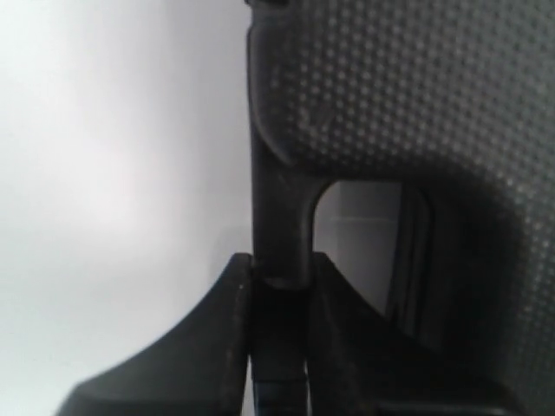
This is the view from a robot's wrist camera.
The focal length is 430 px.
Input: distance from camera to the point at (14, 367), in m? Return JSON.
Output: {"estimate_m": 0.164}
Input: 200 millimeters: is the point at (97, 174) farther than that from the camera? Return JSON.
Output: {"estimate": false}
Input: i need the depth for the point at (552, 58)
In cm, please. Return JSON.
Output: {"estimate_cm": 6.8}
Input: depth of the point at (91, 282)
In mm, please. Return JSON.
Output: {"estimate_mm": 149}
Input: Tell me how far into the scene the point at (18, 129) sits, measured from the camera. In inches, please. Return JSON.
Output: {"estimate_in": 5.2}
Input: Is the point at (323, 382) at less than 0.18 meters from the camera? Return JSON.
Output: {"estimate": true}
